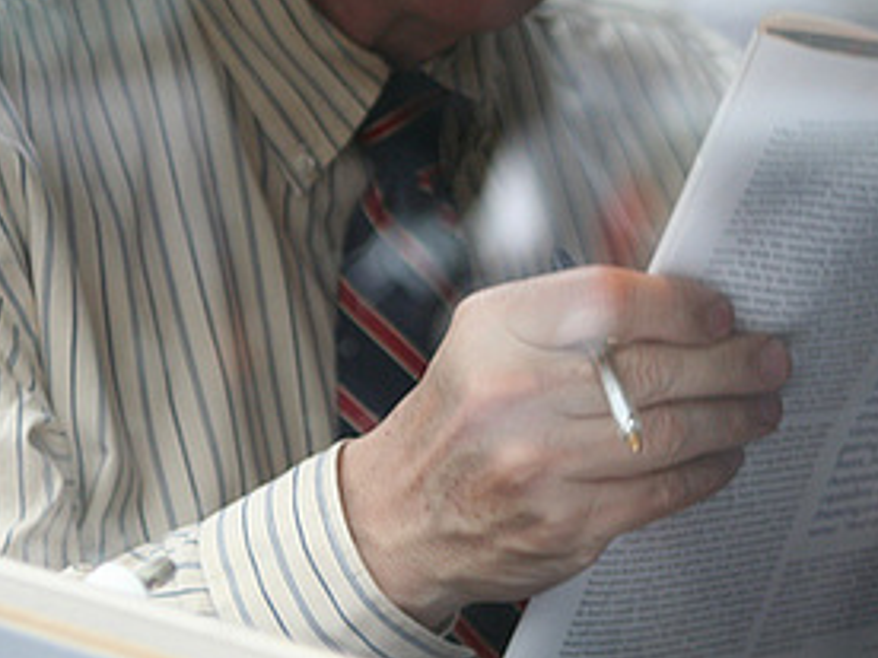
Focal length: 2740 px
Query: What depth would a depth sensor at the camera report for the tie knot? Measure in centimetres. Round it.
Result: Around 104 centimetres
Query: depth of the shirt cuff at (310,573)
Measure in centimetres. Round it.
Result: Around 98 centimetres
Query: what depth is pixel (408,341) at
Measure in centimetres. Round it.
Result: Around 101 centimetres
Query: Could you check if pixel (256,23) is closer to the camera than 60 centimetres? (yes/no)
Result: No
